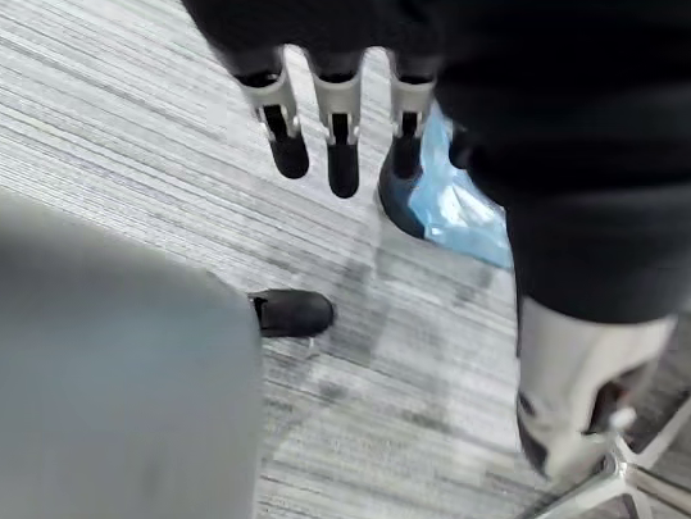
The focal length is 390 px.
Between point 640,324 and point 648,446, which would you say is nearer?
point 640,324

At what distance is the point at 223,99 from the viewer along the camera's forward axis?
55.9cm

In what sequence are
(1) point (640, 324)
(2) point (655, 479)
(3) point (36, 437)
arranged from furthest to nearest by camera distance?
(2) point (655, 479) → (3) point (36, 437) → (1) point (640, 324)

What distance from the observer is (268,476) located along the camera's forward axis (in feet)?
1.712

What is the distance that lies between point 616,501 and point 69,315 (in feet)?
2.674

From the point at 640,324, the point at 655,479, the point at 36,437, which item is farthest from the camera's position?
the point at 655,479

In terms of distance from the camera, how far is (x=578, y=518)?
1.953 ft

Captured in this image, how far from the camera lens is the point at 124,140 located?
530 mm

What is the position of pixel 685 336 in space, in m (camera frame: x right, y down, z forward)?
(0.640, 0.145, 0.673)

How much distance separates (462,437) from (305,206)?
418 mm

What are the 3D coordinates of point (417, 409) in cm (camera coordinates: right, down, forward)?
(10.8, 22.2, 56.7)

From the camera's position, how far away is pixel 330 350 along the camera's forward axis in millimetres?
553

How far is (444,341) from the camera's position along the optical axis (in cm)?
58.5

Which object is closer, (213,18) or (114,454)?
(213,18)

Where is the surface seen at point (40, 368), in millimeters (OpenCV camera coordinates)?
(-104, 37, 143)

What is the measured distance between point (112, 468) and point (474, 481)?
1.849 feet

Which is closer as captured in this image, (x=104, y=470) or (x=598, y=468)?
(x=104, y=470)

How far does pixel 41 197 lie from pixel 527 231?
1.954ft

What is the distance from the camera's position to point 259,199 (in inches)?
21.81

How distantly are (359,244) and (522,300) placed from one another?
0.489 meters

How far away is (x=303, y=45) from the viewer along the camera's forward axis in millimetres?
79

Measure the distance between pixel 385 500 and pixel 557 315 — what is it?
0.568 metres

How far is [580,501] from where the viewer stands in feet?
1.852
